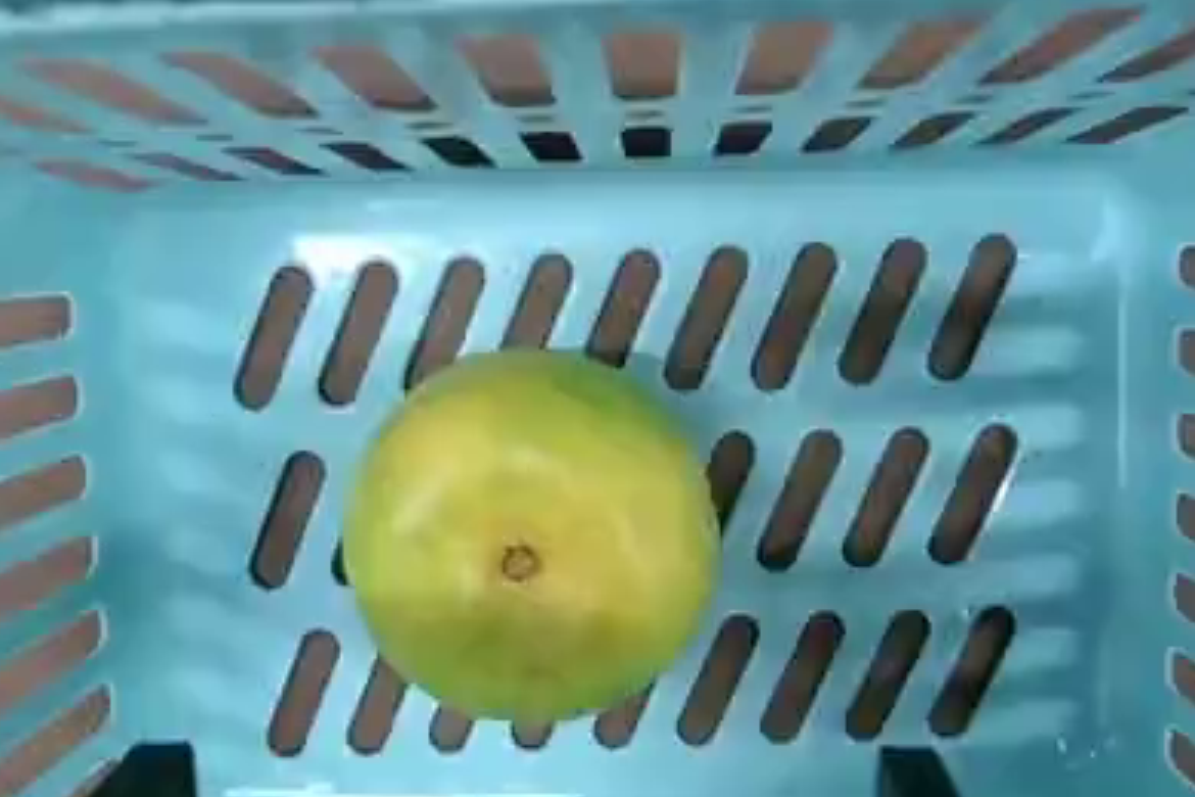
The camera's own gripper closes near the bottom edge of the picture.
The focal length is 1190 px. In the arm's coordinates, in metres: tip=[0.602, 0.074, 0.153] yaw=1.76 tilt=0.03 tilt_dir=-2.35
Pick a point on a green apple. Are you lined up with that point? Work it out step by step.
Green apple: at (528, 534)
Going straight down, the gripper lands at: (578, 590)
Error right in the image ≈ -0.010 m
Error up in the image ≈ 0.012 m
Image right, in the arm's axes = (cos(yaw), sin(yaw)) = (cos(1.76), sin(1.76)) = (-0.188, 0.982)
Image up, in the arm's axes = (-sin(yaw), cos(yaw)) = (-0.982, -0.188)
Move = error right × image right + error up × image up = -0.010 × (-0.188, 0.982) + 0.012 × (-0.982, -0.188) = (-0.010, -0.012) m
New position = tip + move = (0.602, 0.074) + (-0.010, -0.012) = (0.592, 0.062) m
Length of the move = √((-0.010)² + (-0.012)²) = 0.016 m
Lined up (within 0.02 m)? 0.016 < 0.02, so yes
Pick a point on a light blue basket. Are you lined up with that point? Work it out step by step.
Light blue basket: at (672, 72)
Going straight down, the gripper lands at: (578, 590)
Error right in the image ≈ 0.018 m
Error up in the image ≈ 0.094 m
Image right, in the arm's axes = (cos(yaw), sin(yaw)) = (cos(1.76), sin(1.76)) = (-0.188, 0.982)
Image up, in the arm's axes = (-sin(yaw), cos(yaw)) = (-0.982, -0.188)
Move = error right × image right + error up × image up = 0.018 × (-0.188, 0.982) + 0.094 × (-0.982, -0.188) = (-0.096, 0.000) m
New position = tip + move = (0.602, 0.074) + (-0.096, 0.000) = (0.506, 0.074) m
Length of the move = √((-0.096)² + 0.000²) = 0.096 m
Lined up (within 0.02 m)? 0.096 ≥ 0.02, so no
